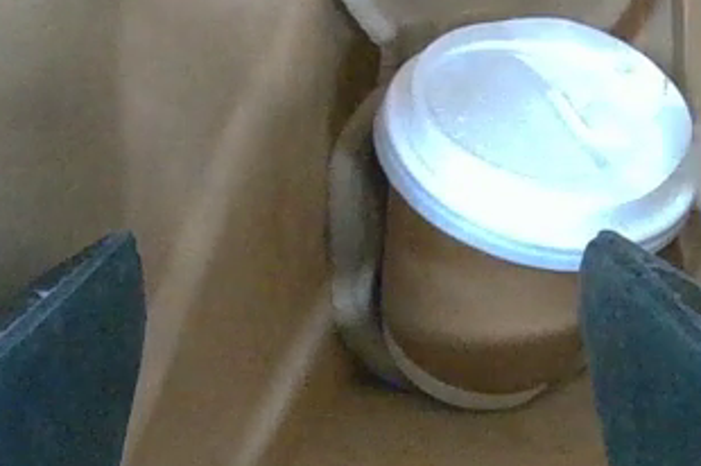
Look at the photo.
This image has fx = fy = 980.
> check: width of the white lid at column 532, row 121 < 170 millimetres?
yes
